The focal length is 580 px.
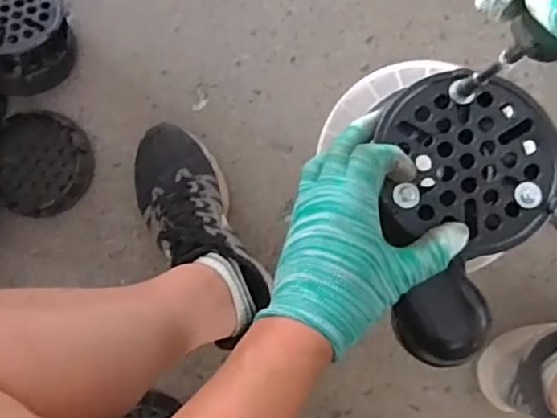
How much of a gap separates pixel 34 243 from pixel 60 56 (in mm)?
239

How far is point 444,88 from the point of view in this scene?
0.443m

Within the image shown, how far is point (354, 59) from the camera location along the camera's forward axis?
74.9 cm

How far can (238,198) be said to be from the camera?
2.428 ft

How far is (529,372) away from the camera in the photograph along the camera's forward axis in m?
0.651

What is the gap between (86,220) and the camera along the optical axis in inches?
28.87

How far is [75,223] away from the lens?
2.401 feet

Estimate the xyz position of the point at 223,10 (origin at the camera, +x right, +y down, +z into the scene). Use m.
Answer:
(-0.073, -0.260, 0.746)

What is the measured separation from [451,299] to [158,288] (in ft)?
0.832

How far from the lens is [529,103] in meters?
0.439

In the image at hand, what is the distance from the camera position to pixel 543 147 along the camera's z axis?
0.437m

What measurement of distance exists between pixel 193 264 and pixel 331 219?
232 millimetres

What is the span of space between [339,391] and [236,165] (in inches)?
12.08

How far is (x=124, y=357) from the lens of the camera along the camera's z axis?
447 mm

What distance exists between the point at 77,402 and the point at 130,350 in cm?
7.1

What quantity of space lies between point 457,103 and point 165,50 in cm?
43.5

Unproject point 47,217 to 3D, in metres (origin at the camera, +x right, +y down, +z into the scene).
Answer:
(-0.294, 0.010, 0.727)

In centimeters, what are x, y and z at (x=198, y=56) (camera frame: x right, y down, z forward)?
(-10.4, -19.9, 74.4)

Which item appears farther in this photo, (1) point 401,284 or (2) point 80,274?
(2) point 80,274
